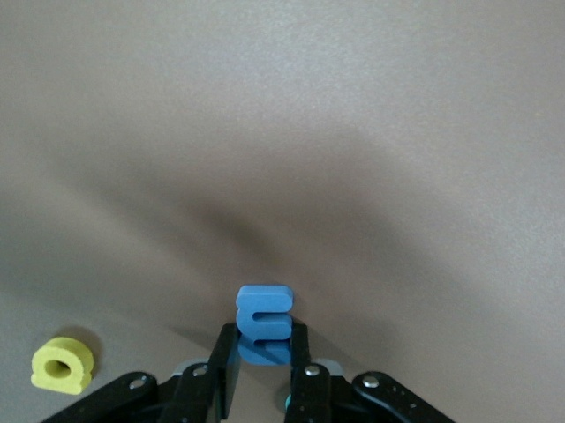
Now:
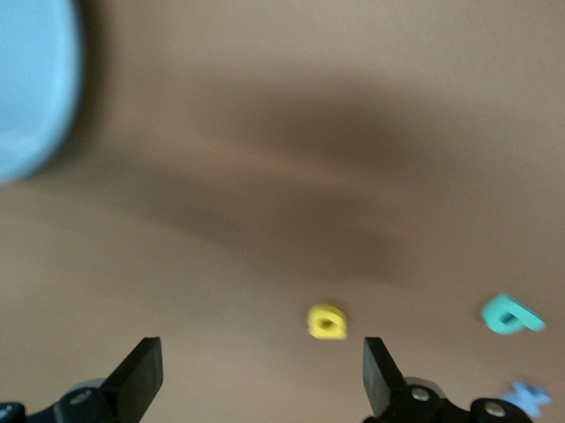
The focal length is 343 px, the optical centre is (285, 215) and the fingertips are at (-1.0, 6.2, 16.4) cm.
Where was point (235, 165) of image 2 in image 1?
out of view
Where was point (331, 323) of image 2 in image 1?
[65, 368]
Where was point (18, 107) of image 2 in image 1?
out of view
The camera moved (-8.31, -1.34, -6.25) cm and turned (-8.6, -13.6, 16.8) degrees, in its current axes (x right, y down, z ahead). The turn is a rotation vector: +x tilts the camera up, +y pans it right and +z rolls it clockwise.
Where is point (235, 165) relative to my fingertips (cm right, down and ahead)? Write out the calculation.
Match in image 1: out of view, so can't triangulate
Estimated depth ≈ 20.7 cm
Right of the camera = (x - centre x) × depth / focal length = (235 - 285) × 20.7 / 343 = -3.0 cm
Down from the camera = (y - centre y) × depth / focal length = (165 - 215) × 20.7 / 343 = -3.0 cm
From the fingertips = (right, down, depth) - fingertips = (-3.0, -3.0, 20.7) - (-1.0, 6.2, 16.4) = (-2.0, -9.2, 4.3) cm
Between the fingers? no
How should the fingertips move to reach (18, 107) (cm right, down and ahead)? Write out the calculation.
Match in image 1: out of view, so can't triangulate
Estimated depth ≈ 19.9 cm
Right of the camera = (x - centre x) × depth / focal length = (18 - 285) × 19.9 / 343 = -15.5 cm
Down from the camera = (y - centre y) × depth / focal length = (107 - 215) × 19.9 / 343 = -6.3 cm
From the fingertips = (right, down, depth) - fingertips = (-15.5, -6.3, 19.9) - (-1.0, 6.2, 16.4) = (-14.5, -12.5, 3.5) cm
Between the fingers? no
